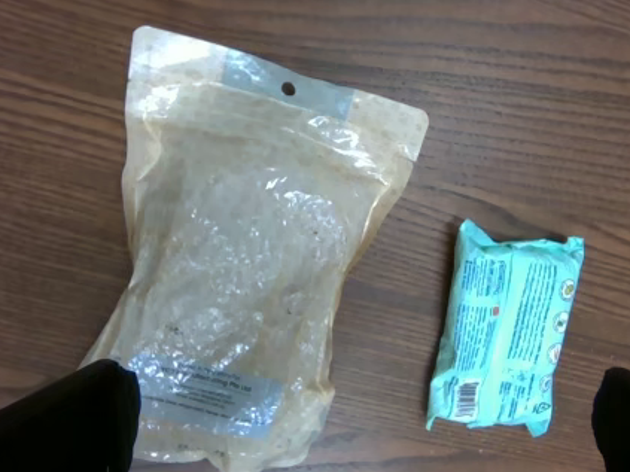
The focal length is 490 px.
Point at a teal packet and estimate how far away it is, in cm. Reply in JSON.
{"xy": [516, 276], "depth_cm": 27.5}
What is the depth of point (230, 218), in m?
0.24
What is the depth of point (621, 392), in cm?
8.7
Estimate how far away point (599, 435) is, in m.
0.10
